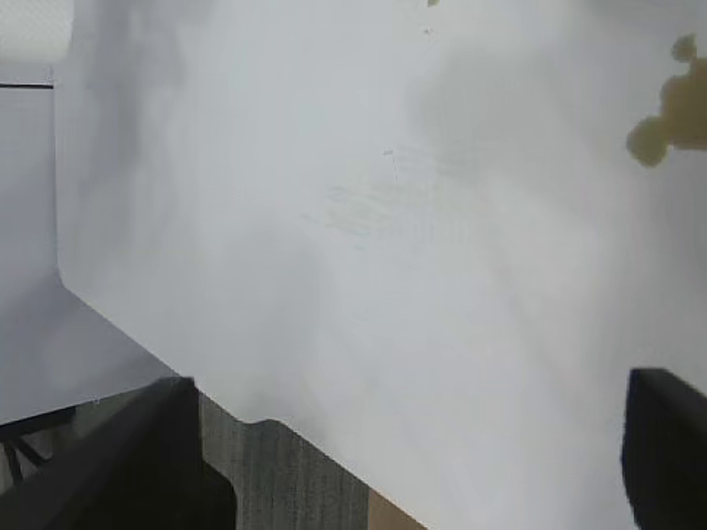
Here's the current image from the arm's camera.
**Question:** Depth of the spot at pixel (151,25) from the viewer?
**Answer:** 23.8 inches

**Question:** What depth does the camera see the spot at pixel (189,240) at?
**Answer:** 23.3 inches

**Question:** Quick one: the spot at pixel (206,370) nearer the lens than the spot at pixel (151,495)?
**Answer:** No

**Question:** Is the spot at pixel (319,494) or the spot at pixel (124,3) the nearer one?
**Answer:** The spot at pixel (124,3)

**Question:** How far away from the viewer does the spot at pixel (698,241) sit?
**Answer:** 11.7 inches

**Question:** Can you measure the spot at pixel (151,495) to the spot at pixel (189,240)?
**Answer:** 19.7 inches

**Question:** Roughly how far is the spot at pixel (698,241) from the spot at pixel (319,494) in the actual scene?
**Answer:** 61.9 inches

